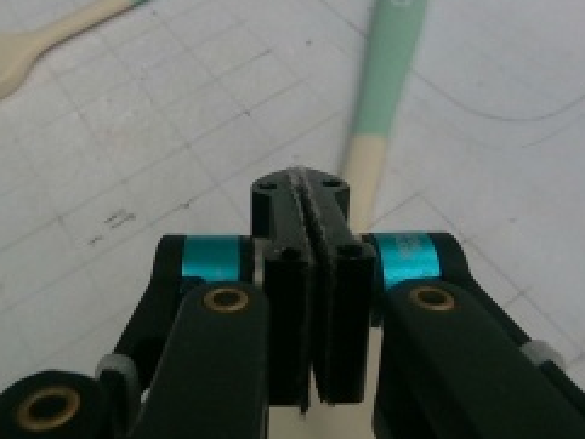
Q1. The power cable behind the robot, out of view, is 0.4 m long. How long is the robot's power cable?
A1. 0.4 m long

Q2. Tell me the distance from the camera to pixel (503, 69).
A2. ~18.7 centimetres.

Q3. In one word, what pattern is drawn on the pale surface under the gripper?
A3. Grid

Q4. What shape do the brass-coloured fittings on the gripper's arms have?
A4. They are round rings with a hole in the middle.

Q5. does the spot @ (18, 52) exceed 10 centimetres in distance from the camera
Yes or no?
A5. Yes.

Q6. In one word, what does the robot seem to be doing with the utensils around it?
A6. Manipulation

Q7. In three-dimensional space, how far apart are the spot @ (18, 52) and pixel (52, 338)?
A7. ~11.2 centimetres.

